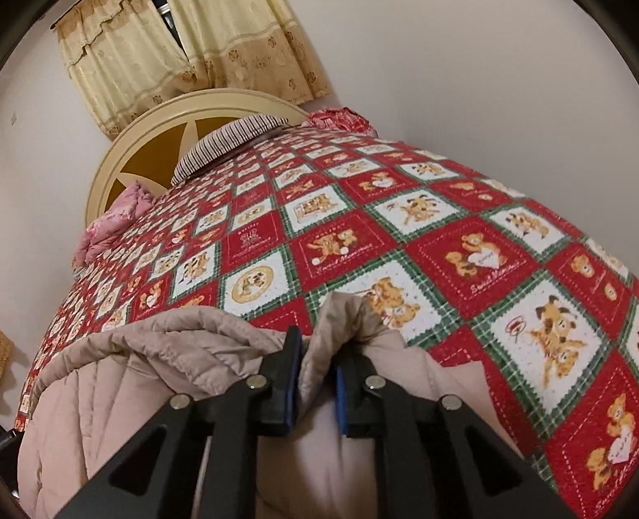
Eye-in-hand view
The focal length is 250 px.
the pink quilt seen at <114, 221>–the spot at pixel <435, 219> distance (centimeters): 138.4
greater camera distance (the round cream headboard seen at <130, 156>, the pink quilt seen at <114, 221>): round cream headboard
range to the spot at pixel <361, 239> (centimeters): 24.1
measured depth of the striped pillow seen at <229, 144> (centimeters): 105.4
